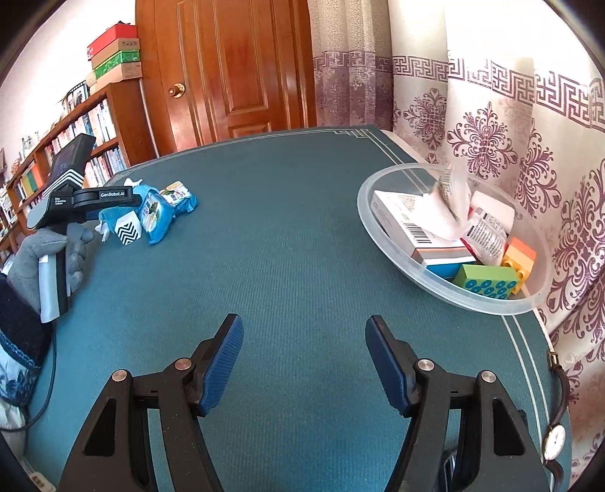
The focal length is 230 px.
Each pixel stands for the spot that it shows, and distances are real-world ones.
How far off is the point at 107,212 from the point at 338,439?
0.365 meters

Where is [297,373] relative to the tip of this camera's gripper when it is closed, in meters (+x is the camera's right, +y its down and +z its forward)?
(-0.005, 0.039, 0.007)

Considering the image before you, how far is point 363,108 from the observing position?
491mm

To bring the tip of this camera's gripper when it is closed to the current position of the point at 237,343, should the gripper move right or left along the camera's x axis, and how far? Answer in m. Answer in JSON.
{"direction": "left", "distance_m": 0.034}

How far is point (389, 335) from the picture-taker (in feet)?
0.301

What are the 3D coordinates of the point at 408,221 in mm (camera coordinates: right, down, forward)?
(89, -30, 183)

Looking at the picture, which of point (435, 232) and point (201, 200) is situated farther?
point (201, 200)

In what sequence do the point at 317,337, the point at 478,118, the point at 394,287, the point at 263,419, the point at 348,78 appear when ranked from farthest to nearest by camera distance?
the point at 348,78 → the point at 478,118 → the point at 394,287 → the point at 317,337 → the point at 263,419

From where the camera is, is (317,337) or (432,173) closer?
(317,337)

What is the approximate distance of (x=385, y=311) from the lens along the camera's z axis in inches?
6.42

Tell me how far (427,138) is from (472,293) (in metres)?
0.455

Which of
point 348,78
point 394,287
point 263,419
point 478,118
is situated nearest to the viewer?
point 263,419

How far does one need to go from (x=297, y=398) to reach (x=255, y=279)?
10.6cm

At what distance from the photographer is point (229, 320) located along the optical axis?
104 millimetres

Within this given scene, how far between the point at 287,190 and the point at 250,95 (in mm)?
831

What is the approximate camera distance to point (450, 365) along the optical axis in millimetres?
125

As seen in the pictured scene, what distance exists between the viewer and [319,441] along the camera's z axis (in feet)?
0.338

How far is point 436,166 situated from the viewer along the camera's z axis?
262 millimetres

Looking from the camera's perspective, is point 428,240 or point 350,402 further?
point 428,240

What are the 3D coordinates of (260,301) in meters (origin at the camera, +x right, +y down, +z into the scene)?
(-0.034, 0.036, 0.180)

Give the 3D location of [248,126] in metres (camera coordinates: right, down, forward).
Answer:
(-0.250, -0.587, 0.910)

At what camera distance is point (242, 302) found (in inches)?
7.08

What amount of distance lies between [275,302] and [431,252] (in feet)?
0.413

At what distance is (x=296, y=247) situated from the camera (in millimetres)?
220

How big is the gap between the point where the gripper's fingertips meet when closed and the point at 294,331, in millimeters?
35

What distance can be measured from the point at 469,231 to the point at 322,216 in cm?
15.4

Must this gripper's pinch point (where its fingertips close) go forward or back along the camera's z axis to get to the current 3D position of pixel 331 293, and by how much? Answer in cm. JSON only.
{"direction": "forward", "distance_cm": 5.1}
